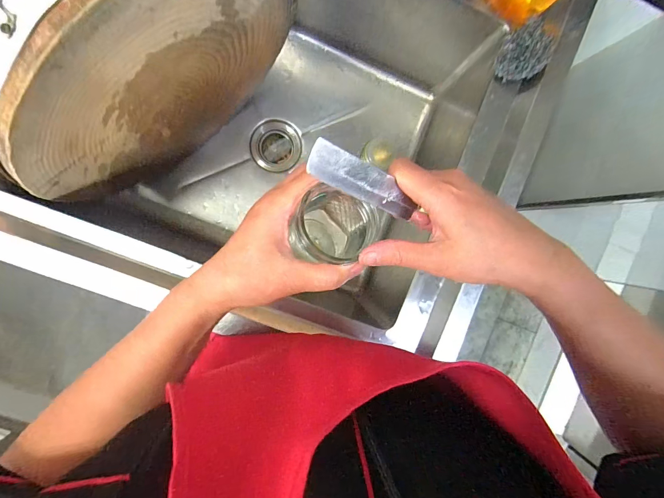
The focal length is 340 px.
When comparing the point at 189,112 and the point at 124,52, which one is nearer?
the point at 124,52

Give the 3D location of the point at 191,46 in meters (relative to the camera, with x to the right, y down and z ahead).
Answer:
(-0.181, -0.262, 0.443)

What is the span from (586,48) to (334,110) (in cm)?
49.1

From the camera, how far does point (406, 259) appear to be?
0.815 feet

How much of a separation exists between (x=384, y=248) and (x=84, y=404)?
236mm

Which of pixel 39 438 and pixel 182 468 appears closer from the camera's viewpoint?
pixel 182 468

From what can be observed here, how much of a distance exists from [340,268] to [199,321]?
4.38 inches

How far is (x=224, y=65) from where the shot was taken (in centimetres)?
54.9

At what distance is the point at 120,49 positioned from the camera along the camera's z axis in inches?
14.04

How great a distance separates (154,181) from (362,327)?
1.745 ft

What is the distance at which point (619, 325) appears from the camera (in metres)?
0.24

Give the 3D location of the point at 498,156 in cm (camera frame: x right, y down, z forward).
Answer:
(25.1, -14.0, 51.8)

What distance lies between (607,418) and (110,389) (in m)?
0.38

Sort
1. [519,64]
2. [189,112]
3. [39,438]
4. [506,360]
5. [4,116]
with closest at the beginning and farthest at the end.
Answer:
1. [39,438]
2. [4,116]
3. [519,64]
4. [189,112]
5. [506,360]

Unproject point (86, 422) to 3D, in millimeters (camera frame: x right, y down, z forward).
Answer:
(-166, 118, 232)

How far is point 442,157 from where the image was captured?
0.61m

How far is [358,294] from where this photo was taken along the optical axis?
761 mm

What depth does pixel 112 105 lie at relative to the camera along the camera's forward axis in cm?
42.7

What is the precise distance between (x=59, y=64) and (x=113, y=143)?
0.20 m

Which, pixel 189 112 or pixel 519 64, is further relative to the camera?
pixel 189 112

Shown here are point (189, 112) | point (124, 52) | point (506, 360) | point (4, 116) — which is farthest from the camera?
point (506, 360)

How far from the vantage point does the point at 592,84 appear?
24.00 inches

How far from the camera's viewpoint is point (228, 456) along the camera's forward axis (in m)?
0.16
